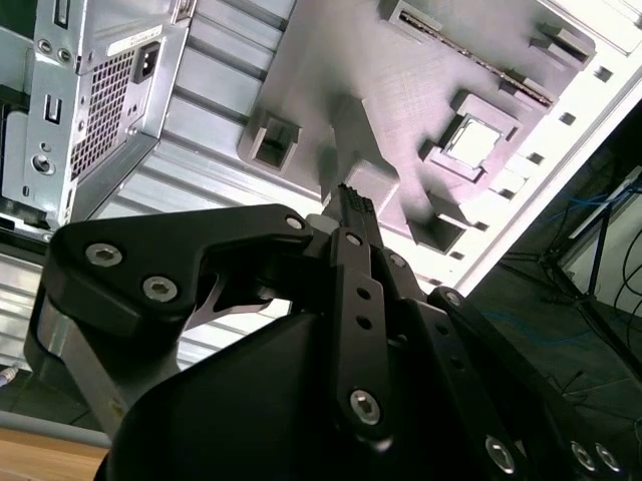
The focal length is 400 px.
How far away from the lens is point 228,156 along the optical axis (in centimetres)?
35.0

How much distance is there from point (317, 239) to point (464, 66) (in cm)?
25.0

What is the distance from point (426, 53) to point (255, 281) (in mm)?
260

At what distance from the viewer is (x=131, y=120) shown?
292 mm

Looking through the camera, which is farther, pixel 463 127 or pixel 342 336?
pixel 463 127

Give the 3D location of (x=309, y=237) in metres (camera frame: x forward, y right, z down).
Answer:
(0.125, -0.003, 0.000)

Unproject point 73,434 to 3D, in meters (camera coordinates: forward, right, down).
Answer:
(0.871, -0.546, 0.437)

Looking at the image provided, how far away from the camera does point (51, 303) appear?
0.250 feet

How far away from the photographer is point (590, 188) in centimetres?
133.2

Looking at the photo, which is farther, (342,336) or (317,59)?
(317,59)

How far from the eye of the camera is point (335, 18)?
0.287m

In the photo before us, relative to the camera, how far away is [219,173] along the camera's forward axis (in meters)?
0.359

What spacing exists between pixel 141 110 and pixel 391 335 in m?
0.285

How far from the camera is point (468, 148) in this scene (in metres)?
0.330

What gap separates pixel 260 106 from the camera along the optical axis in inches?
12.66

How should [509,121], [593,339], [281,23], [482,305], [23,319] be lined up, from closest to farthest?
[281,23] < [509,121] < [23,319] < [482,305] < [593,339]

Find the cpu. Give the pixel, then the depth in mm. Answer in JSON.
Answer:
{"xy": [473, 140], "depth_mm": 327}

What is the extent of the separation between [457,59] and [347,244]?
24.8 centimetres
